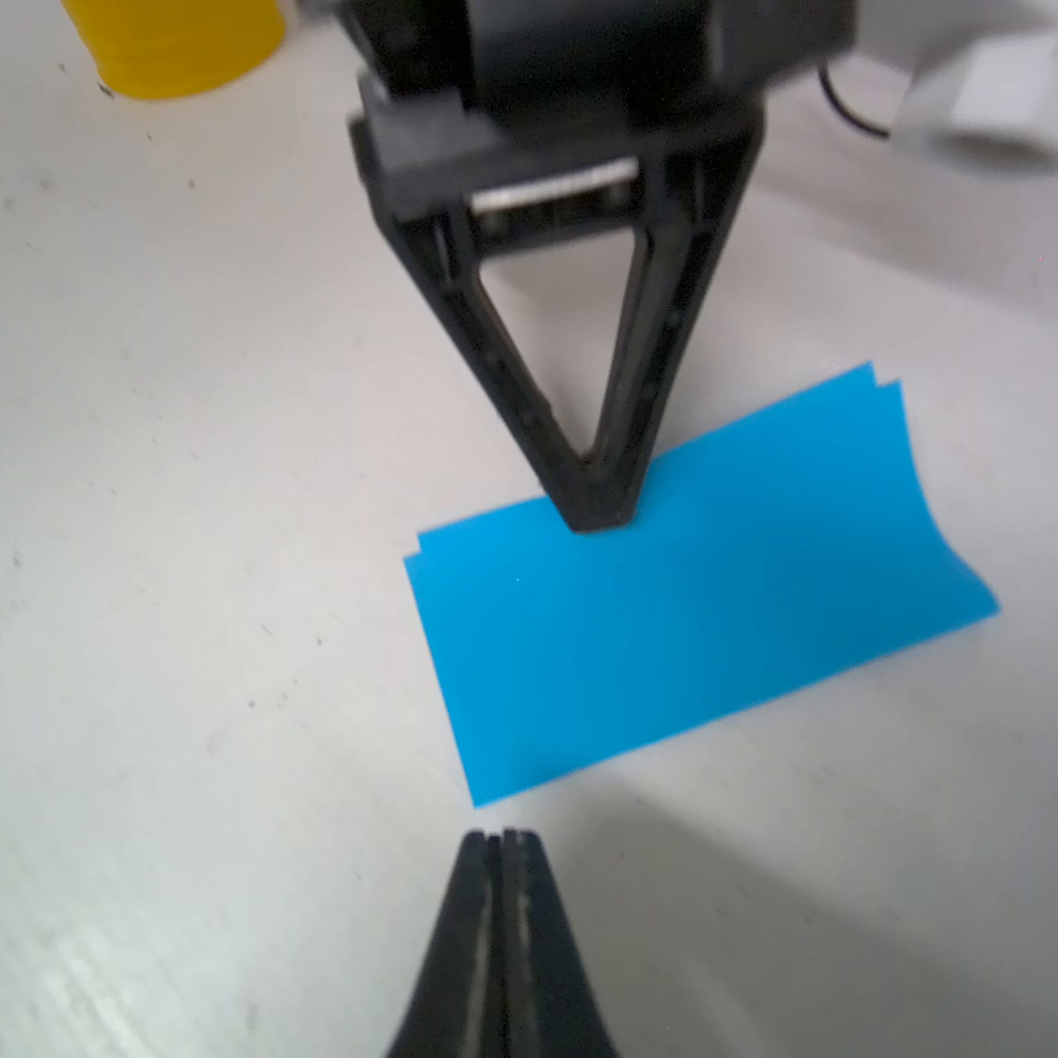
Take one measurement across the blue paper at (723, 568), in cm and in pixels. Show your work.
Real size ~ 12.3 cm
Edge pixels: (438, 677), (920, 494)
Apparent size = sqrt((920 - 438)**2 + (677 - 494)**2) = 516 px
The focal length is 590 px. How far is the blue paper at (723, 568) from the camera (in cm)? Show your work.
Distance = focal length * real size / apparent size = 590 * 12.3 / 516 = 14.1 cm
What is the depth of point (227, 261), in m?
0.210
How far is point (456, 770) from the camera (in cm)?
12.5
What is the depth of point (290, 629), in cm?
14.3
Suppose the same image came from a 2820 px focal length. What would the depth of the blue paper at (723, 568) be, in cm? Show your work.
Distance = focal length * real size / apparent size = 2820 * 12.3 / 516 = 67.2 cm
